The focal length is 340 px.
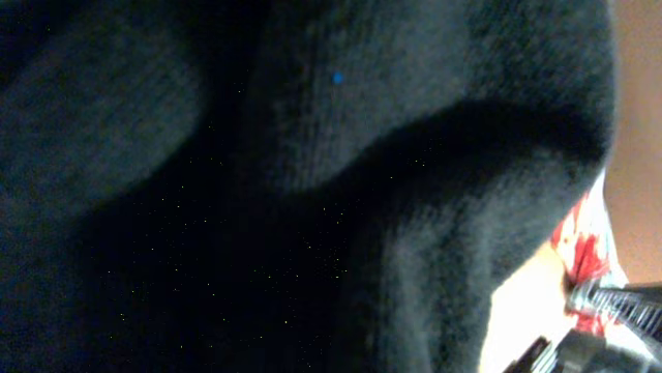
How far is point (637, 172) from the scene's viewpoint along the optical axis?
598mm

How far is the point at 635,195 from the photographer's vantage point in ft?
1.999

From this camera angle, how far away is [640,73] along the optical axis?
0.560 meters
